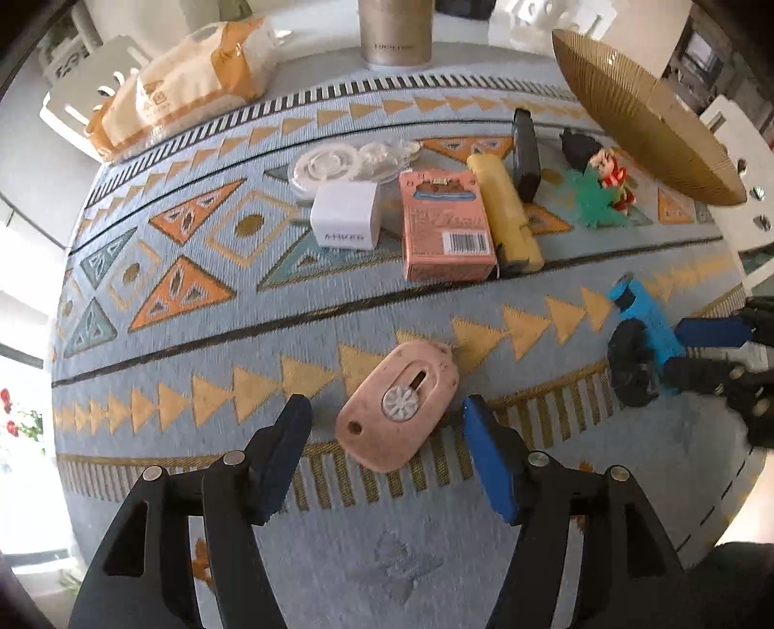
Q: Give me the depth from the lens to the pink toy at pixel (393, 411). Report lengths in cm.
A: 11.2
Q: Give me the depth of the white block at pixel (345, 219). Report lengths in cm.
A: 12.2
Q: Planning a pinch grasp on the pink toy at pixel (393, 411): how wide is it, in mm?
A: 33
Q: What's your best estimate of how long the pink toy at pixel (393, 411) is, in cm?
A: 5.7
